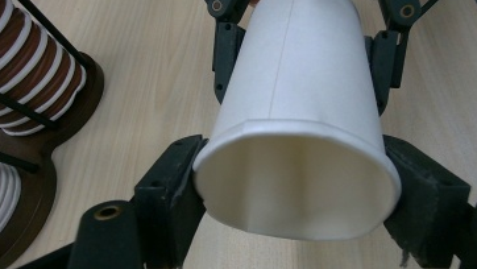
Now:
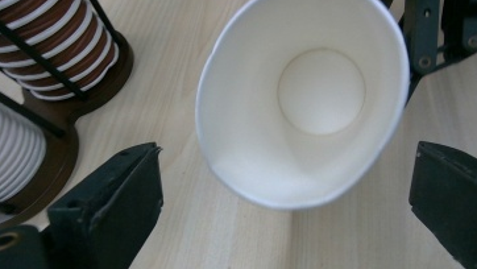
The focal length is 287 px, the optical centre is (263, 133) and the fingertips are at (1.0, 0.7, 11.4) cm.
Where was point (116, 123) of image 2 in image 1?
[92, 148]
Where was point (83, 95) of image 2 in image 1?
[54, 125]
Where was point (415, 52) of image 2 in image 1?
[391, 5]
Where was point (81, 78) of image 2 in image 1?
[47, 107]
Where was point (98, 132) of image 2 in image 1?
[74, 161]
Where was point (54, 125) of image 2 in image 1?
[27, 162]
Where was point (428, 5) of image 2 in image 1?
out of view
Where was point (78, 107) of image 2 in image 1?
[51, 138]
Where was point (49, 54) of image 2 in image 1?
[5, 88]
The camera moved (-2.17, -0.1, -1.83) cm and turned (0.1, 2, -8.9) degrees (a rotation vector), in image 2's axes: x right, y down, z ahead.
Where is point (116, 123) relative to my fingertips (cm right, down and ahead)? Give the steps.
In image 1: (92, 148)
Lens distortion: small
With the camera's turn undone = (92, 148) rotated by (-0.1, -2, 8.9) degrees = (78, 121)
Shift in x = 78 - 116 = -38 px
Pixels from centre = 78 - 263 = -185 px
Depth = (focal length * move right - pixels from centre * move ahead) / shift = (287 * (-2.17) - (-185) * (-1.83)) / (-38) = (-622.79 - 338.55) / (-38) = -961.34 / (-38) = 25.3 cm
Right of the camera = (x - centre x) * depth / focal length = (116 - 263) * 25.3 / 287 = -13.0 cm
Down from the camera = (y - centre y) * depth / focal length = (123 - 133) * 25.3 / 287 = -0.9 cm
From the fingertips = (right, down, depth) - fingertips = (-13.0, -0.9, 25.3) - (1.0, 0.7, 11.4) = (-14.0, -1.6, 13.9) cm
Between the fingers? no
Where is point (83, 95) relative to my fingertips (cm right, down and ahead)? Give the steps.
In image 1: (54, 125)
Lens distortion: small
With the camera's turn undone = (54, 125) rotated by (-0.1, -2, 8.9) degrees = (42, 91)
Shift in x = 42 - 83 = -41 px
Pixels from centre = 42 - 263 = -221 px
Depth = (focal length * move right - pixels from centre * move ahead) / shift = (287 * (-2.17) - (-221) * (-1.83)) / (-41) = (-622.79 - 404.43) / (-41) = -1027.22 / (-41) = 25.1 cm
Right of the camera: about -15.9 cm
Down from the camera: about -3.4 cm
From the fingertips = (right, down, depth) - fingertips = (-15.9, -3.4, 25.1) - (1.0, 0.7, 11.4) = (-16.9, -4.1, 13.7) cm
Between the fingers? no
